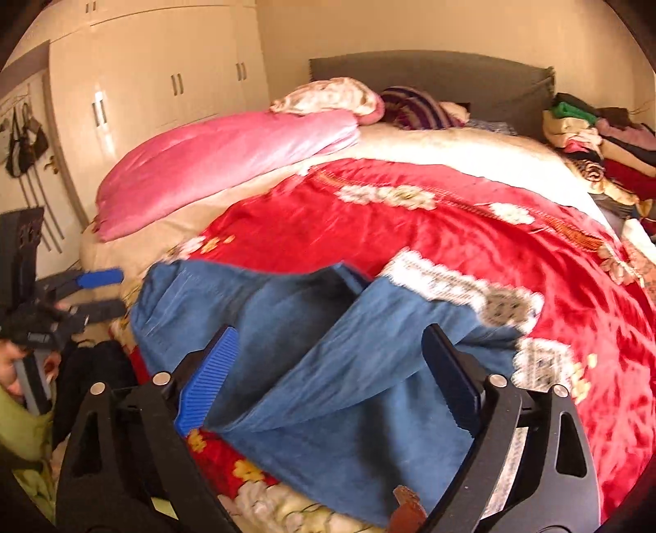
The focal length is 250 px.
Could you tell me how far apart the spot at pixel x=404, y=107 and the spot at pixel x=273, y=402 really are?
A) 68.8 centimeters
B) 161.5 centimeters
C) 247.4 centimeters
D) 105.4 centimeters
B) 161.5 centimeters
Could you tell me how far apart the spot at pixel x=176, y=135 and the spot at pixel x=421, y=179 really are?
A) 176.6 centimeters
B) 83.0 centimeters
B) 83.0 centimeters
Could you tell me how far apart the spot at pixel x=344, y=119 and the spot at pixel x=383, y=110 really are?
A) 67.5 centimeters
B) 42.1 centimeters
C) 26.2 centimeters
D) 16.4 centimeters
A) 67.5 centimeters
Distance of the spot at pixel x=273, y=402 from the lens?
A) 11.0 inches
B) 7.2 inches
B) 7.2 inches
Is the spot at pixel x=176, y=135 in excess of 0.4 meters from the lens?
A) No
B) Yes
B) Yes
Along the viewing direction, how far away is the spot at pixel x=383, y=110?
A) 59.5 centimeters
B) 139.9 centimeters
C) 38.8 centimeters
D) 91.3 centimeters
B) 139.9 centimeters
